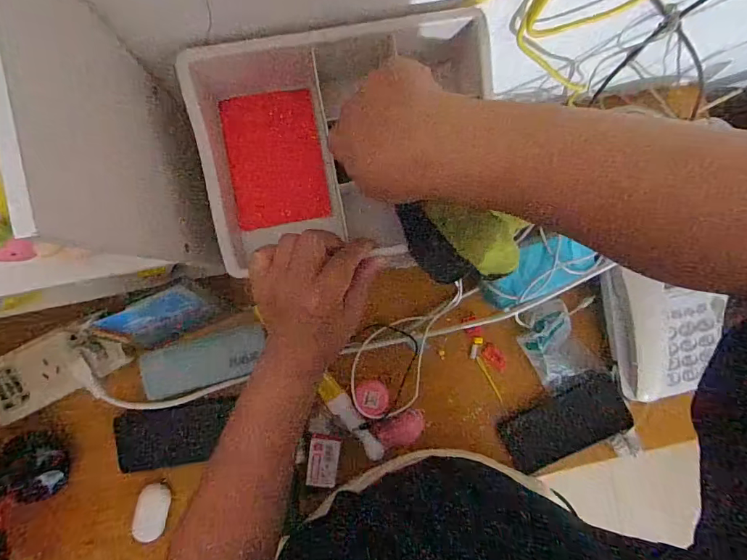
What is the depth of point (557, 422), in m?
0.586
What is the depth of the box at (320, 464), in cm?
54.6
